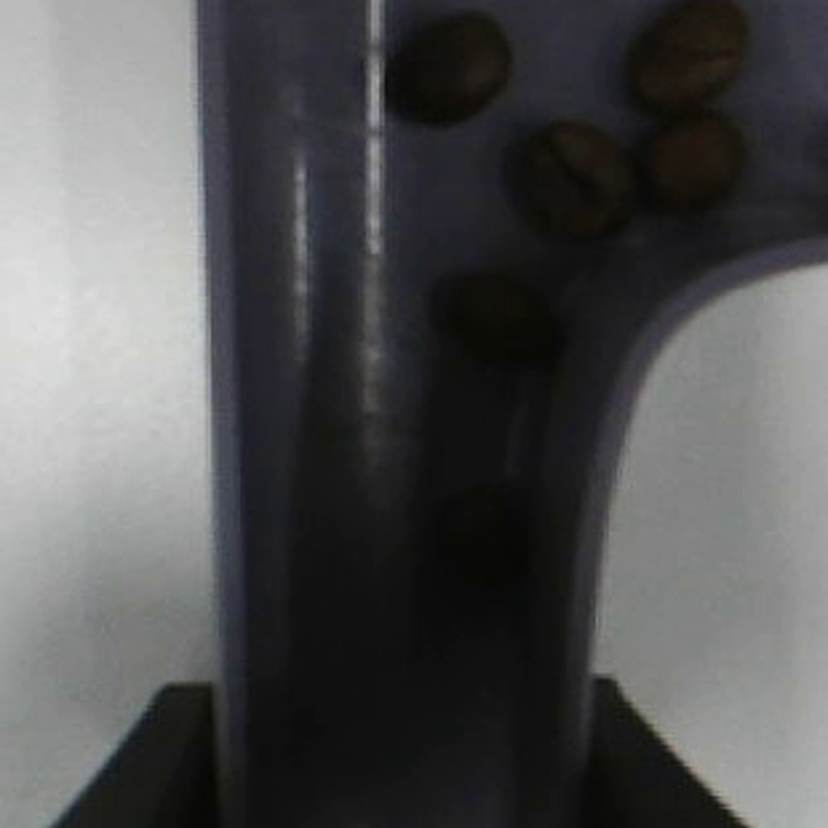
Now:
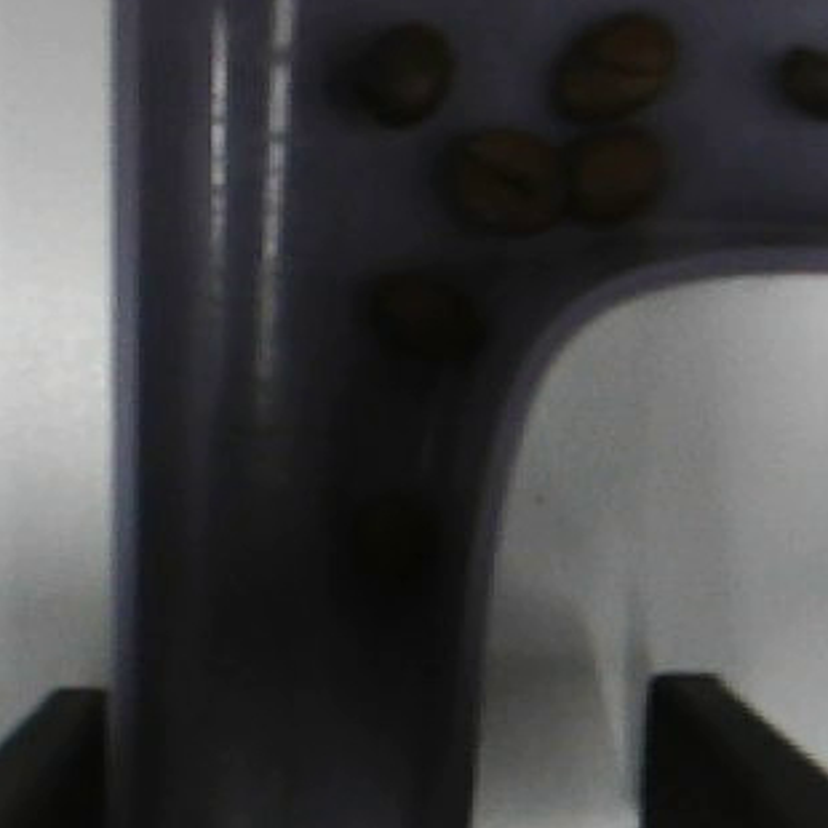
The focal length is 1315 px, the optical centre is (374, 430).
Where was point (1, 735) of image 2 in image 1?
on the gripper
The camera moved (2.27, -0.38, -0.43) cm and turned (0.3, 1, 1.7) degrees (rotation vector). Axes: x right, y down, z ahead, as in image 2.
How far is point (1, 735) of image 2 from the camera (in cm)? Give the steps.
In image 1: it moves with the camera, so can't triangulate
Depth by eye ≈ 10.5 cm
